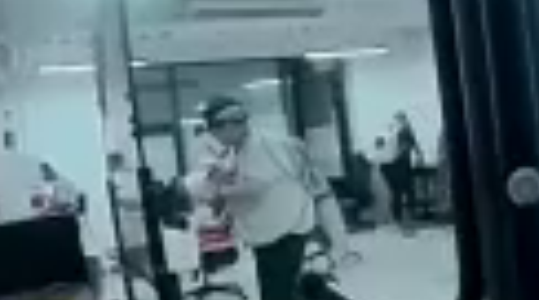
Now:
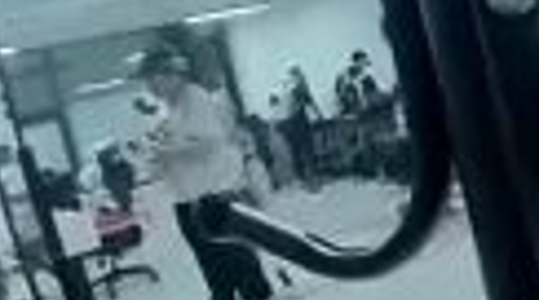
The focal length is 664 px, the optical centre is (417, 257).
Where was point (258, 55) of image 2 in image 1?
[371, 95]
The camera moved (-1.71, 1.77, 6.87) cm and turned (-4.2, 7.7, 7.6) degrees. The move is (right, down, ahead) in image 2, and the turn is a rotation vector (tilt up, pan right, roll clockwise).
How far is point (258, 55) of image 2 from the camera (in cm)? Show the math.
In image 1: (371, 95)
Lens distortion: too large to triangulate
Depth by eye ≈ 404.4 cm
